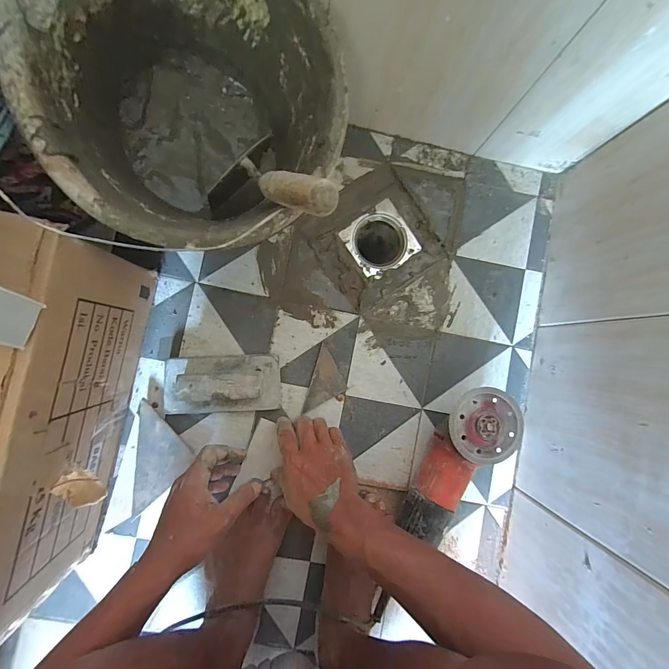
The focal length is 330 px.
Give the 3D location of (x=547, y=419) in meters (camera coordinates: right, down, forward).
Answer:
(0.302, 0.121, 0.472)

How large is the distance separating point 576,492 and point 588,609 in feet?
0.380

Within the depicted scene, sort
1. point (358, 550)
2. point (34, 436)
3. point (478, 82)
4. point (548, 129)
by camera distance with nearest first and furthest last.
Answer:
point (34, 436), point (358, 550), point (478, 82), point (548, 129)

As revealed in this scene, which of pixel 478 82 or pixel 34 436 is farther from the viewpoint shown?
pixel 478 82

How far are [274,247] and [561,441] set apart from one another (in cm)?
48.3

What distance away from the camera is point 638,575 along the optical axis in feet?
1.049

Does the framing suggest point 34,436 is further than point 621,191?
No

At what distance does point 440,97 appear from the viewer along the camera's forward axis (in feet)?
1.435

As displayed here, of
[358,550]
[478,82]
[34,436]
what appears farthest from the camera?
[478,82]

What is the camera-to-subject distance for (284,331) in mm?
506

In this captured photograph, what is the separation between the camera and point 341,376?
505 mm

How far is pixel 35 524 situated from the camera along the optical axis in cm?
31.9

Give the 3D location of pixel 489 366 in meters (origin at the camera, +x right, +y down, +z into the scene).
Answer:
(0.245, 0.050, 0.526)

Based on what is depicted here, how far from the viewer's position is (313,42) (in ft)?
1.106

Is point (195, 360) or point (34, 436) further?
point (195, 360)

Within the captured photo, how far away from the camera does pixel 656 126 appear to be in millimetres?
390

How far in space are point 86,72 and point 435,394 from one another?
612 millimetres

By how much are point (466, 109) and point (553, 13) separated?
13.7cm

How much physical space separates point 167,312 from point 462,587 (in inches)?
19.35

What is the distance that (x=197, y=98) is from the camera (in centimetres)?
46.2

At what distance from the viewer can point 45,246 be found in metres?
0.272

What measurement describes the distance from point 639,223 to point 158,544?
0.654 m

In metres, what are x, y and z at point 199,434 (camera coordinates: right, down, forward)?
(-0.199, 0.147, 0.490)
